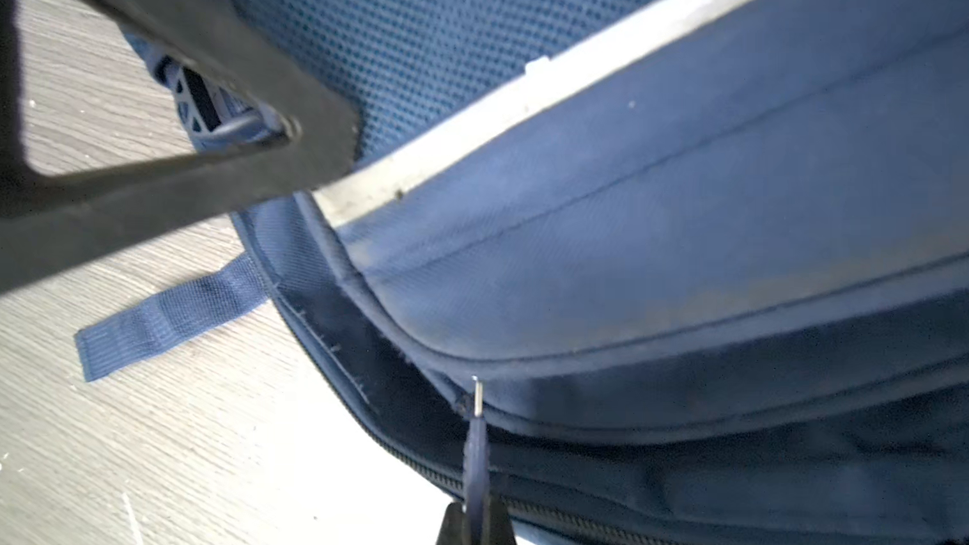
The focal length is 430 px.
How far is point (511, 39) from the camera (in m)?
0.077
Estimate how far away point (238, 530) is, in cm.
20.3
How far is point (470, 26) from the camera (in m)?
0.078
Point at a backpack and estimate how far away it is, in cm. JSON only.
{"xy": [734, 205], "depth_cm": 7.5}
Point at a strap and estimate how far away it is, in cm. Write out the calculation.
Position in the image: (210, 300)
Opposite edges: (157, 294), (180, 343)
Size in the image = sqrt((180 - 157)**2 + (343 - 294)**2) = 54 px
True size ~ 2.5 cm
Depth = focal length * true size / size in the image = 430 * 2.5 / 54 = 19.9 cm
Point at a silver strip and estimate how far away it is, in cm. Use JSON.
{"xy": [461, 127], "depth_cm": 8.4}
